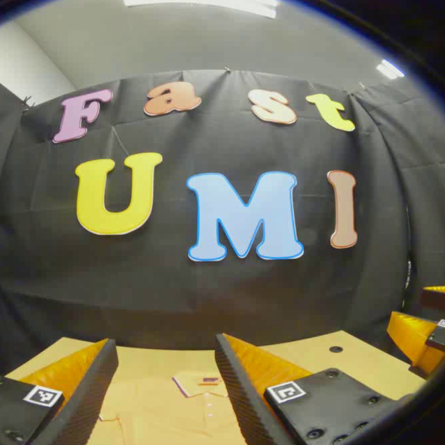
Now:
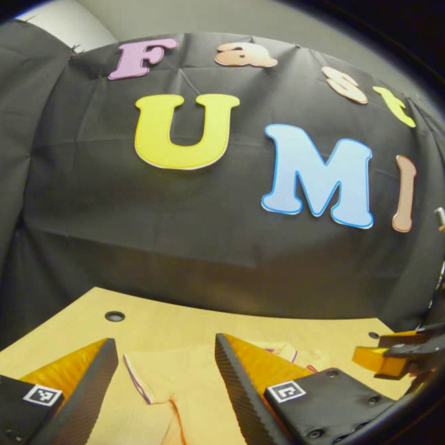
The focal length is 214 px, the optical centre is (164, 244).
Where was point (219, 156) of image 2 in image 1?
[145, 219]
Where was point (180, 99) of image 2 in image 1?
[112, 163]
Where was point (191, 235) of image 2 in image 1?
[132, 290]
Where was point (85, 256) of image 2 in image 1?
[51, 312]
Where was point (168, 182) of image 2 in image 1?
[109, 244]
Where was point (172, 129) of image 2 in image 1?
[106, 196]
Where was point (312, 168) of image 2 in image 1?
[233, 212]
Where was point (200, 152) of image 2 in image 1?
[130, 216]
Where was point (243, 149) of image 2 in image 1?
[169, 205]
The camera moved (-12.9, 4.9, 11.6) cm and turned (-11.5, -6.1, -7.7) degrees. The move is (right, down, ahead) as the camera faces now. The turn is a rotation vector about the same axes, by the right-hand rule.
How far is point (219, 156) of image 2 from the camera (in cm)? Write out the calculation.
Same point in image 1: (145, 219)
Lens distortion: too large to triangulate
Depth by eye ≈ 60.1 cm
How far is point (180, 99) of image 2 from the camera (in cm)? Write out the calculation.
Same point in image 1: (112, 163)
Lens distortion: too large to triangulate
Depth by eye ≈ 61.1 cm
